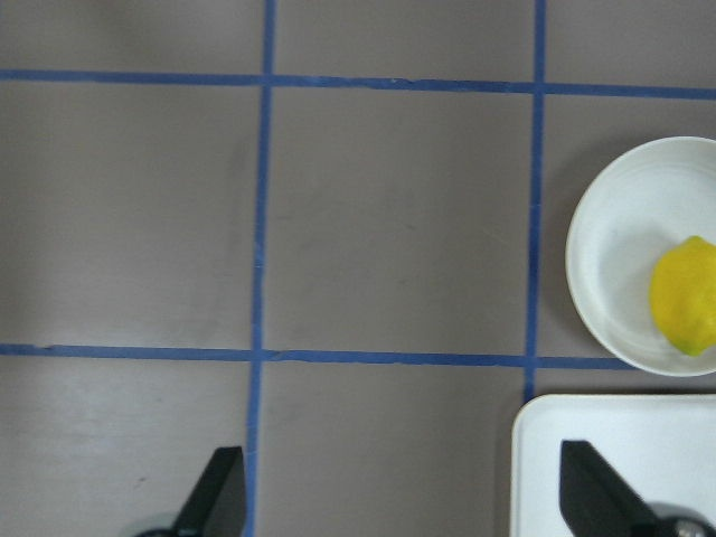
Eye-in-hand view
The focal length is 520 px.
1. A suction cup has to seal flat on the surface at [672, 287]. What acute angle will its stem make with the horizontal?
Approx. 22 deg.
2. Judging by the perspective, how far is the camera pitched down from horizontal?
Approx. 89 deg.
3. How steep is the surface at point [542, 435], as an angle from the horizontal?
Approx. 2 deg.
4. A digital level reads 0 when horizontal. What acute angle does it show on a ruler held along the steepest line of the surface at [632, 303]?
Approx. 3 deg.
